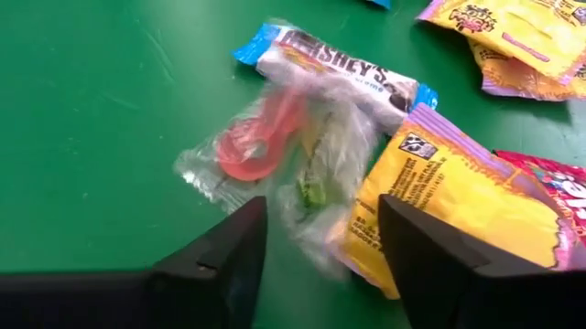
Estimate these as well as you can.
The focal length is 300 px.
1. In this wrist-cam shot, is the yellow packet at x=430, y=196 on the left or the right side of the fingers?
Right
